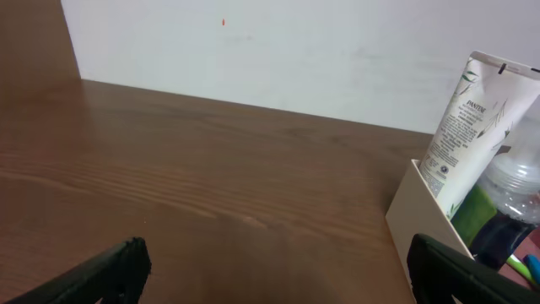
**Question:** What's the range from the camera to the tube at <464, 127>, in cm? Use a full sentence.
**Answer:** The distance between the lens and the tube at <464, 127> is 24.7 cm.

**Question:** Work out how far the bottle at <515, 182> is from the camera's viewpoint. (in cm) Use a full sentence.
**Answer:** Along the camera's viewing axis, the bottle at <515, 182> is 24.4 cm out.

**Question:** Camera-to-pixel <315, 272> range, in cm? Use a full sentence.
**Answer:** The depth of pixel <315, 272> is 28.0 cm.

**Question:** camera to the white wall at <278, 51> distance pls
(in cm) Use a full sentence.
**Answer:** The distance between the camera and the white wall at <278, 51> comes out to 55.7 cm.

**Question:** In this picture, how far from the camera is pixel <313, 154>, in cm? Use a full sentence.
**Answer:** Pixel <313, 154> sits 47.5 cm from the camera.

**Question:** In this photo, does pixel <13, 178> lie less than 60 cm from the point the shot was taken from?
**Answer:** yes

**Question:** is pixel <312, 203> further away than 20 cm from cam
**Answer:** yes

